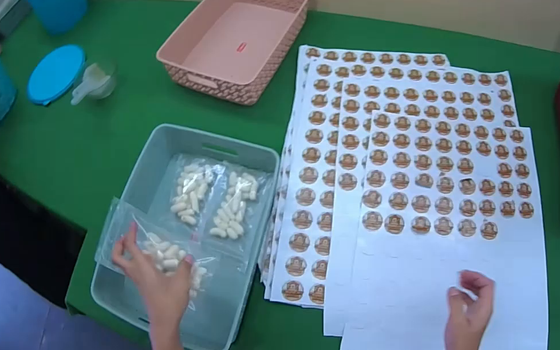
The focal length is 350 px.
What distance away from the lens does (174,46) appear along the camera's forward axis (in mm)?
665

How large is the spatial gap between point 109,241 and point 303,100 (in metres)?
0.425

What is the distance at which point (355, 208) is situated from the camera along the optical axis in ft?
1.812

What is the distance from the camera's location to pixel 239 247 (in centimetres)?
53.7

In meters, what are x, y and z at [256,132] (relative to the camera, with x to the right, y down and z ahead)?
(-0.043, -0.076, 0.638)

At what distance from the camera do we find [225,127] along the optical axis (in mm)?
658

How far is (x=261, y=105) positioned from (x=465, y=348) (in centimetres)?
53.1

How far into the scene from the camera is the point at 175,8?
0.767 m

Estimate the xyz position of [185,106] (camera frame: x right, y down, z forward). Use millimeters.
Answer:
(-196, -133, 696)

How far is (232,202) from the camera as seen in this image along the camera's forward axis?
56.6cm

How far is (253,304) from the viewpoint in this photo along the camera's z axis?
50.6 cm

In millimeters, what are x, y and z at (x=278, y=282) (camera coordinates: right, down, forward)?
(-7, 162, 514)

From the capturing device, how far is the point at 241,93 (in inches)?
24.59

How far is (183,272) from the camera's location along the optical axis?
405 millimetres

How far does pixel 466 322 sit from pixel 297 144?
39.9 centimetres
